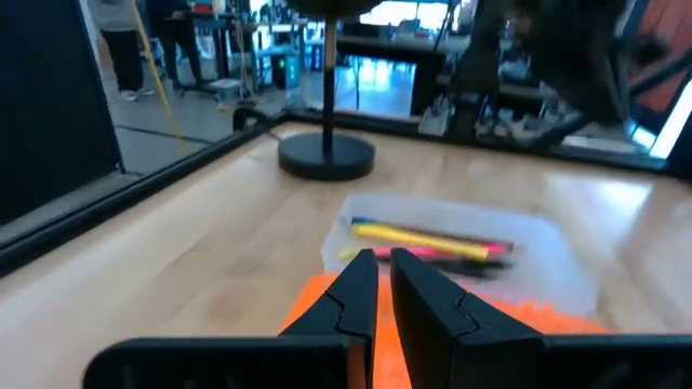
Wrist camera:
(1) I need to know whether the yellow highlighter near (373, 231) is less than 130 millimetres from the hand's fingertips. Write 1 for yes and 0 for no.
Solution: 0
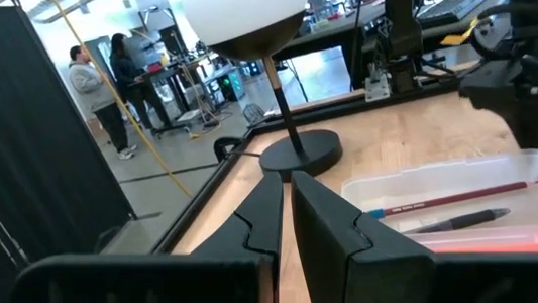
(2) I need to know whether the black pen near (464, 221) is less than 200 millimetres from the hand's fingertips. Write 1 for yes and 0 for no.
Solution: 0
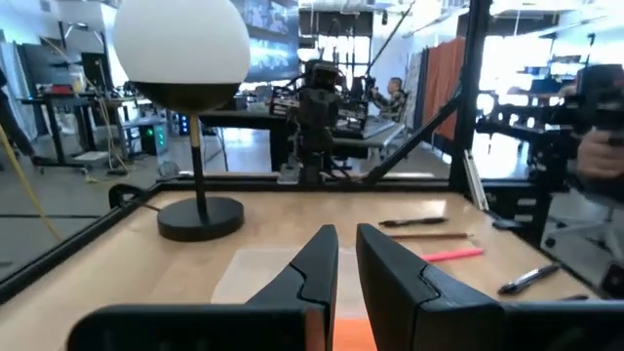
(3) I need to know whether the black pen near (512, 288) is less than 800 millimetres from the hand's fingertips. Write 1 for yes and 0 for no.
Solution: 1
